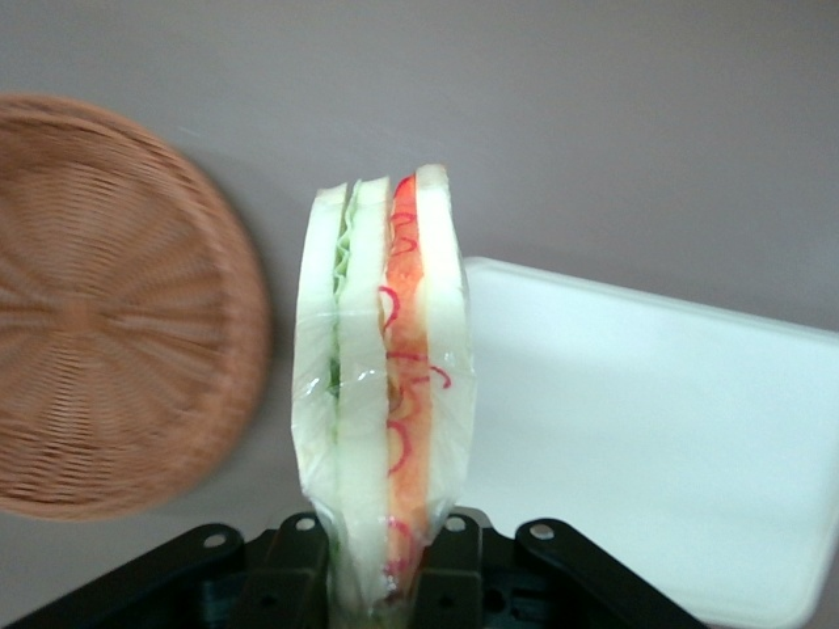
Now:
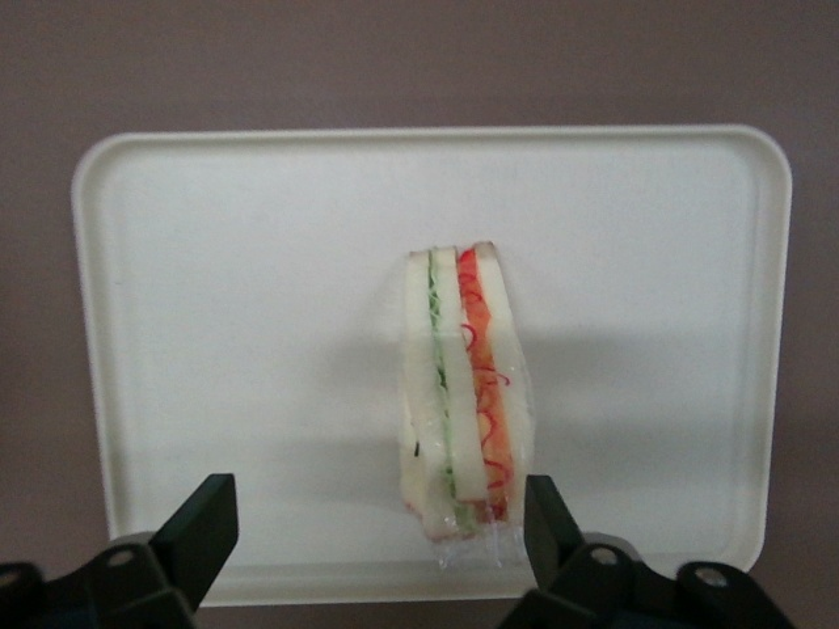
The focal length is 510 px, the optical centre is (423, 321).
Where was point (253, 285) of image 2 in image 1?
[532, 368]
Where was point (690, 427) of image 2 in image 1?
[785, 522]
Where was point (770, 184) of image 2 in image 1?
out of view
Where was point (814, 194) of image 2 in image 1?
out of view
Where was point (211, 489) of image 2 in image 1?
on the gripper
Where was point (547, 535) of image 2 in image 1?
on the gripper
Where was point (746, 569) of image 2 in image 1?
[798, 624]
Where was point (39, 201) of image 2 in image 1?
hidden
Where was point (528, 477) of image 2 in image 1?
on the gripper
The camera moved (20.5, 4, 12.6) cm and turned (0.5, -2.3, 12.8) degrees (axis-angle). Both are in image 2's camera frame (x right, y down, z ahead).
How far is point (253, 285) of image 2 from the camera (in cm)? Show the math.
Same point in image 1: (532, 368)
Lens distortion: small
With the camera's turn undone = (532, 368) rotated by (-0.5, 2.3, -12.8) degrees = (562, 345)
Parallax in x = 562 - 253 = 309 px
Pixels from centre = 562 - 423 = 139 px
Depth = (focal length * move right - pixels from centre * move ahead) / parallax = (510 * 20.5 - 139 * 12.6) / 309 = (10455 - 1751.4) / 309 = 8703.6 / 309 = 28.2 cm
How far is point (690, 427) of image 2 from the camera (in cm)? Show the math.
Same point in image 1: (785, 522)
Lens distortion: small
With the camera's turn undone = (785, 522) rotated by (-0.5, 2.3, -12.8) degrees = (856, 443)
Parallax in x = 856 - 690 = 166 px
Pixels from centre = 856 - 423 = 433 px
Depth = (focal length * move right - pixels from centre * move ahead) / parallax = (510 * 20.5 - 433 * 12.6) / 166 = (10455 - 5455.8) / 166 = 4999.2 / 166 = 30.1 cm
